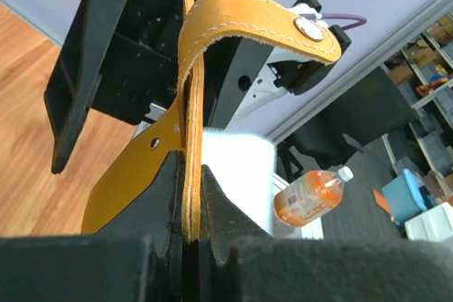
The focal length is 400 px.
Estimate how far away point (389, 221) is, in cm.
377.8
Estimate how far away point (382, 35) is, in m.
0.80
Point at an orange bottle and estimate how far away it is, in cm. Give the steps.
Location: (311, 195)
Edges: (278, 217), (351, 171)
Apparent size = √((351 - 278)² + (217 - 171)²) = 86 px
Physical size ≈ 20.4 cm
Depth = focal length × physical size / apparent size = 400 × 20.4 / 86 = 94.9 cm
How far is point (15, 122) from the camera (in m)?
0.65
